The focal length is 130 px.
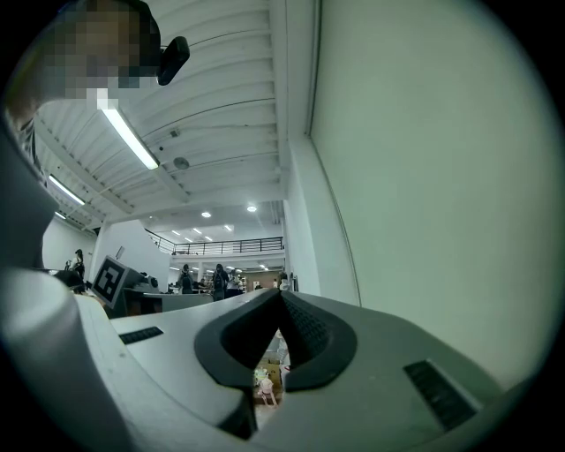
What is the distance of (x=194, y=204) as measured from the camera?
2121 mm

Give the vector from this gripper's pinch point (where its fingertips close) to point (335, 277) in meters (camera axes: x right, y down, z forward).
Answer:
(0.295, 0.219, 0.531)

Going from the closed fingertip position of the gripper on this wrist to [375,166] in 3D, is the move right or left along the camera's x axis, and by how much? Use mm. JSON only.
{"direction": "right", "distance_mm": 364}

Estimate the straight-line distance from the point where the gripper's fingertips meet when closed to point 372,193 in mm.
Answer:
550

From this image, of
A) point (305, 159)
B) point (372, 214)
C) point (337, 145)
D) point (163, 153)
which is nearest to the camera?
point (372, 214)

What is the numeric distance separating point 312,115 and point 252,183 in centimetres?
140.7

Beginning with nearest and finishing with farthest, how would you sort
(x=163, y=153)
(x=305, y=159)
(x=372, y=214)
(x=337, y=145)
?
(x=372, y=214) < (x=337, y=145) < (x=305, y=159) < (x=163, y=153)

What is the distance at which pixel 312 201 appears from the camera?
0.830 m

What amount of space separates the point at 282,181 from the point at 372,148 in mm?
1593

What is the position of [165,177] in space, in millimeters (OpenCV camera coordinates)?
(-1757, -745, 1622)

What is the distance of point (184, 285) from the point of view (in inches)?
120.18

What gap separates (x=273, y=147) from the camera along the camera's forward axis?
1.550 metres

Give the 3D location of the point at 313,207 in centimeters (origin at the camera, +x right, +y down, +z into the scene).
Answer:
(21.3, -10.8, 81.1)

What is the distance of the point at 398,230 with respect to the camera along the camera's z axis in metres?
0.346

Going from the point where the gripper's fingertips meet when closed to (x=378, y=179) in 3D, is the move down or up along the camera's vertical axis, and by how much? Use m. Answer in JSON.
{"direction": "up", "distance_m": 0.222}

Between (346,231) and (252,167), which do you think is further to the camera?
(252,167)

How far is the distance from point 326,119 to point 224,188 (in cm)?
189.3

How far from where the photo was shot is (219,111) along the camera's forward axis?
1041 millimetres

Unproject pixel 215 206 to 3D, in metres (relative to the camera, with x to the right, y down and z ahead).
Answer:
(-1.133, -0.340, 2.230)

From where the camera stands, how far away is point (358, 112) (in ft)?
1.341

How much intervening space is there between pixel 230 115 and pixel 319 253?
152.6 cm

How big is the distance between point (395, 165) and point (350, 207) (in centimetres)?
35.0

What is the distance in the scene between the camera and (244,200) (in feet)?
7.003

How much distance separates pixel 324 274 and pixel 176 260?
512.6 centimetres

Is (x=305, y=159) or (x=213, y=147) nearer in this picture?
(x=305, y=159)

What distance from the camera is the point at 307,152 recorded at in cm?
103.5

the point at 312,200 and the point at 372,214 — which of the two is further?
the point at 312,200
